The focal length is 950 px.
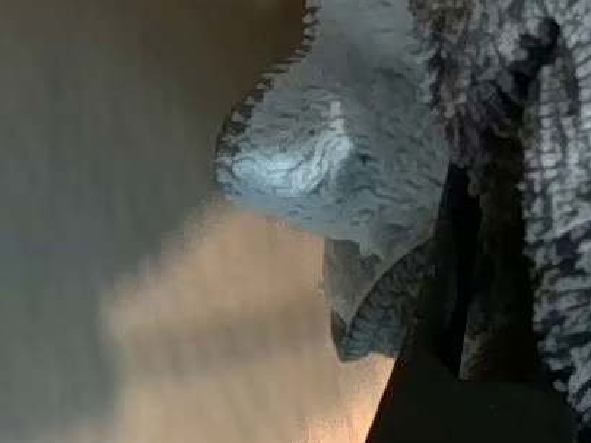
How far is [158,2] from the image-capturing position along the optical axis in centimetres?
20.0

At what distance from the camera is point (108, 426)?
254mm

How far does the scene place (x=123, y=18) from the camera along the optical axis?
0.657 ft

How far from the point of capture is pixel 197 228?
9.14 inches

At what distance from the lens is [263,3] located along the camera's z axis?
0.679 feet

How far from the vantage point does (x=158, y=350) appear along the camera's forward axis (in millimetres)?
248

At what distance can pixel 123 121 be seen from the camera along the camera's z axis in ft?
0.694

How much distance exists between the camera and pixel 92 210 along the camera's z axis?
0.723ft
